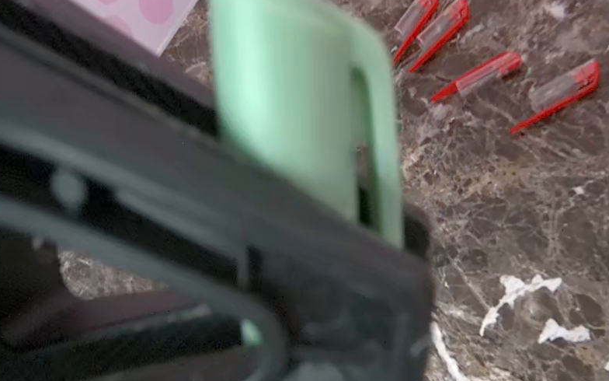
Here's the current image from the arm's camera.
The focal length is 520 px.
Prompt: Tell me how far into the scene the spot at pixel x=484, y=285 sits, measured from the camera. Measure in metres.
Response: 0.251 metres

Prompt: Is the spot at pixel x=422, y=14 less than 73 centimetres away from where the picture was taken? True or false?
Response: true

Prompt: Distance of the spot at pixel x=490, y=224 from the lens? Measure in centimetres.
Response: 26.1 centimetres

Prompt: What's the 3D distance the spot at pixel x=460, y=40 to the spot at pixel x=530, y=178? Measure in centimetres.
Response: 9.9 centimetres

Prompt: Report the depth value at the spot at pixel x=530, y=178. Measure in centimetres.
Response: 25.9 centimetres

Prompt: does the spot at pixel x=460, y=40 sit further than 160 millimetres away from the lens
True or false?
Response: true

